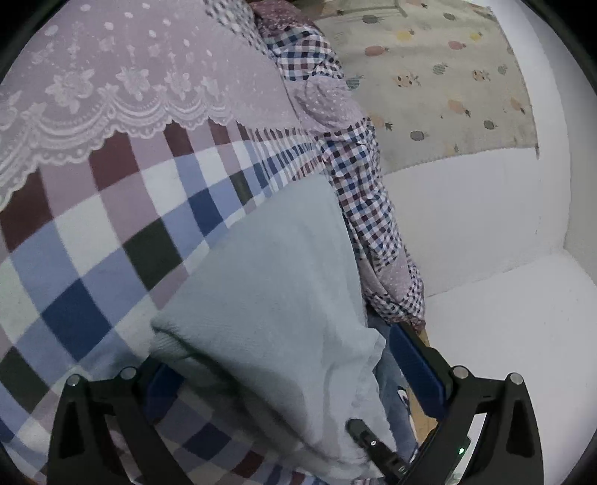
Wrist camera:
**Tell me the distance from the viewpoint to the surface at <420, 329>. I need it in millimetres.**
1285mm or so.

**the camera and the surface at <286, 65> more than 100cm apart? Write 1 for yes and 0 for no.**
0

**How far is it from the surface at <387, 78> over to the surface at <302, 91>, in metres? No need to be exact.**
About 0.74m apart.

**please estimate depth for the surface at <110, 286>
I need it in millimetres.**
Roughly 75mm from the viewpoint.

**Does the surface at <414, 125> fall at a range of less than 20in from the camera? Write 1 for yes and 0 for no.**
0

